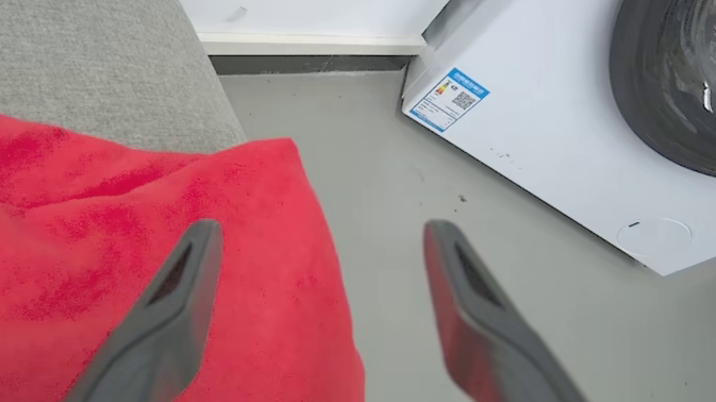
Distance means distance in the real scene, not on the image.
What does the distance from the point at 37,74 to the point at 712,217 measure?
2.777ft

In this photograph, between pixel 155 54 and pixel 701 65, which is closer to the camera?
pixel 155 54

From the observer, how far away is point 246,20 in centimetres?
61.0

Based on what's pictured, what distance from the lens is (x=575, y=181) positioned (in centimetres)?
79.3

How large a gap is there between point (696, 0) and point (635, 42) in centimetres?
6.5

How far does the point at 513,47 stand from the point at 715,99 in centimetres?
23.2

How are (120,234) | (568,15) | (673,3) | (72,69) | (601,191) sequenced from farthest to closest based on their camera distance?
(601,191), (568,15), (673,3), (72,69), (120,234)

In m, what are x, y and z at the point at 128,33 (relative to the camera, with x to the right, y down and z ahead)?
(-0.102, -0.075, 0.225)

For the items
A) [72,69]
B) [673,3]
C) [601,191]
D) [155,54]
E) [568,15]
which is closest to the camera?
[72,69]

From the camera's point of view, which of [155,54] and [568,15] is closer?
[155,54]

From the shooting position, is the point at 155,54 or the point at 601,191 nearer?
the point at 155,54

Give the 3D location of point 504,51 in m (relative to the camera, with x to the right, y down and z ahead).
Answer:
(0.187, -0.192, 0.689)

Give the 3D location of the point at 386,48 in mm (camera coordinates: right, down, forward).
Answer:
(40, -218, 753)

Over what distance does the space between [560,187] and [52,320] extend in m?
0.771

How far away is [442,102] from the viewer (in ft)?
2.459

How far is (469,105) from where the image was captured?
29.43 inches

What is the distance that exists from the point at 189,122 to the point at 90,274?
93 mm

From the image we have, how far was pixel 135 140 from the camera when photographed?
19.4 centimetres

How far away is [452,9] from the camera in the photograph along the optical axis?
0.738m

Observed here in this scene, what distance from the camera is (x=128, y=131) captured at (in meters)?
0.194

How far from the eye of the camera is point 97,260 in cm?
14.6

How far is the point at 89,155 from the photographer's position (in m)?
0.162
